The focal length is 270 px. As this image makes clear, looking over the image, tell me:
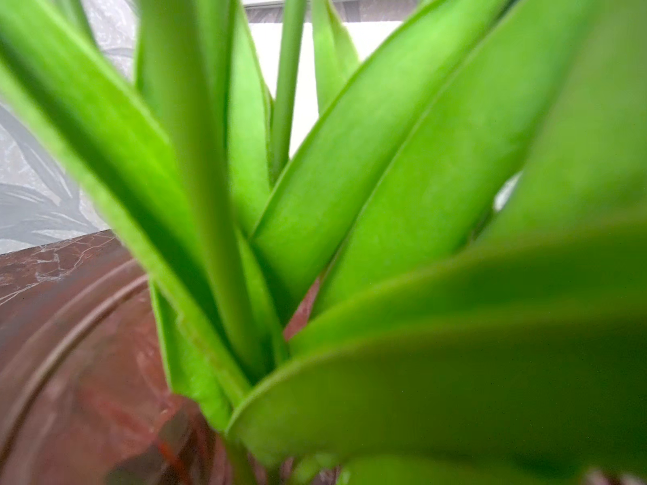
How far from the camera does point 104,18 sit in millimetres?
422

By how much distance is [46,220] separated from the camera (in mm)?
446

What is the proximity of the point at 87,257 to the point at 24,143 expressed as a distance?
0.212 metres

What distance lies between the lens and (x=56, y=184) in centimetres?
44.1

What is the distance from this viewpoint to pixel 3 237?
1.335 feet

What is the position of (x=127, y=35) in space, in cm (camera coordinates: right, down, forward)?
(-35.2, -34.8, 45.4)

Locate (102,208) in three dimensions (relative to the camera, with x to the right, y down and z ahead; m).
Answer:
(-0.049, -0.007, 0.055)

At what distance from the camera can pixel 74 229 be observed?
0.484 meters

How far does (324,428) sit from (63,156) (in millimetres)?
81

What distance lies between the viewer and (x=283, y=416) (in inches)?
2.60

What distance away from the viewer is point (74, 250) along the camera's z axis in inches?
15.54

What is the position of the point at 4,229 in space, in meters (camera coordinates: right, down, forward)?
(-0.543, -0.021, 0.405)

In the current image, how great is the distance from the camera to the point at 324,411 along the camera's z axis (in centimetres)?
6.3

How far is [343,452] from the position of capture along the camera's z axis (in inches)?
2.49
